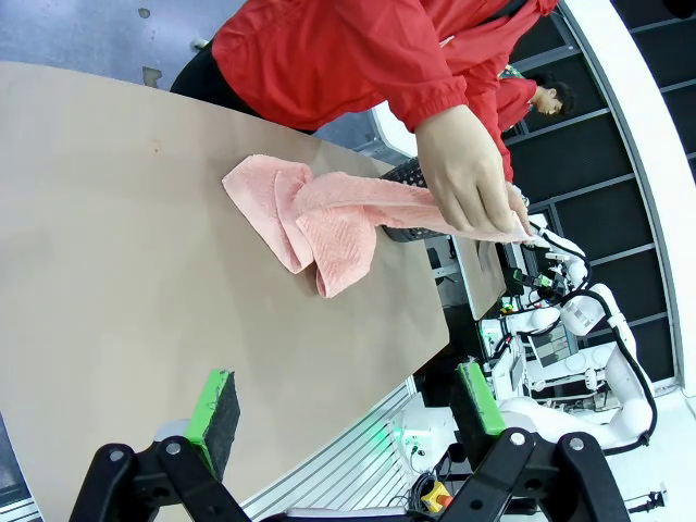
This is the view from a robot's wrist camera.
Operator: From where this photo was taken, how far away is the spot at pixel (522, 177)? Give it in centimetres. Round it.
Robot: 452 cm
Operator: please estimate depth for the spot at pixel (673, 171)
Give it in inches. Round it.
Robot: 132 in
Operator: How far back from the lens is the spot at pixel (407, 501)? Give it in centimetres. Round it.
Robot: 102 cm
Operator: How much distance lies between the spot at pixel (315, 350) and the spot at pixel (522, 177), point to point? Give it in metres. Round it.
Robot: 4.63 m
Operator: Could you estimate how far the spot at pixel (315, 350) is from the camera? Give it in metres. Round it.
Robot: 0.67 m
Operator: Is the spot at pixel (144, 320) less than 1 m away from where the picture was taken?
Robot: Yes
